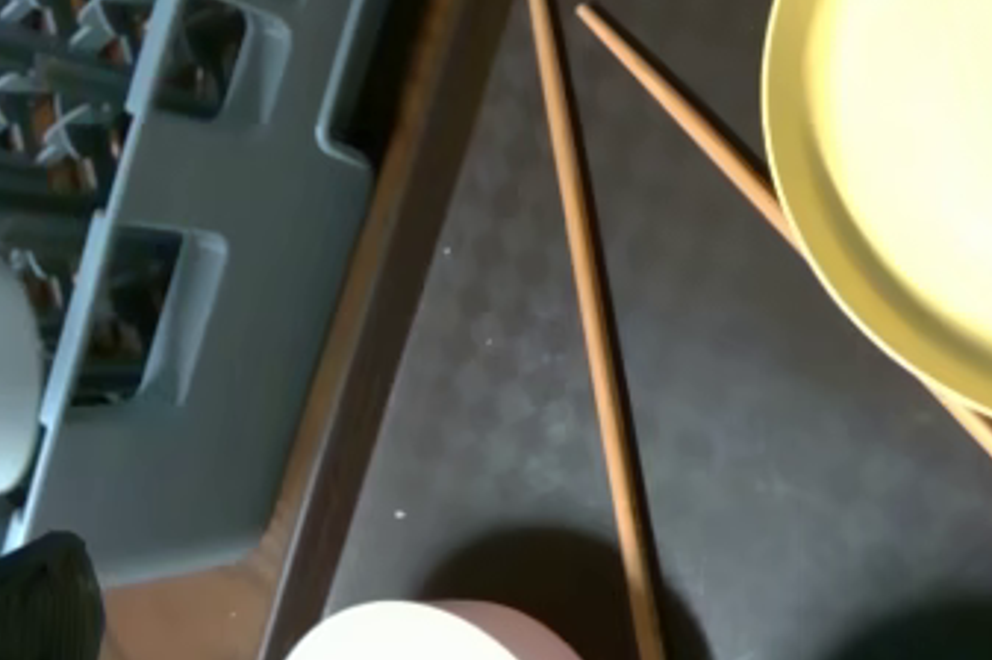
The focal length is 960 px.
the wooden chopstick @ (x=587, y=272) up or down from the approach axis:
down
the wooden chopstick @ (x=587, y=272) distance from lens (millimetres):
303
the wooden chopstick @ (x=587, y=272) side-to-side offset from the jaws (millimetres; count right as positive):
8
